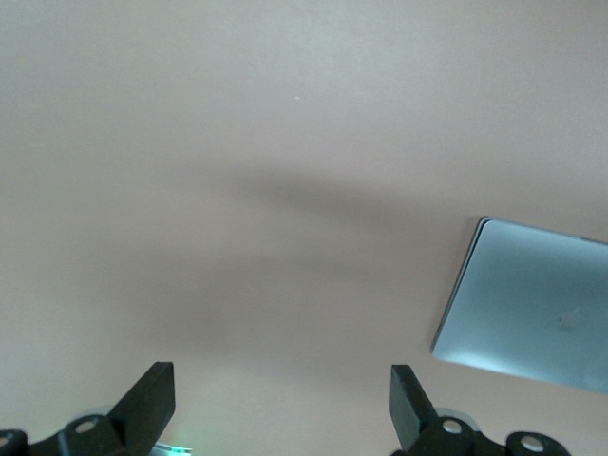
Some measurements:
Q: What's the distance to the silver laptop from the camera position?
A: 18.7 in.
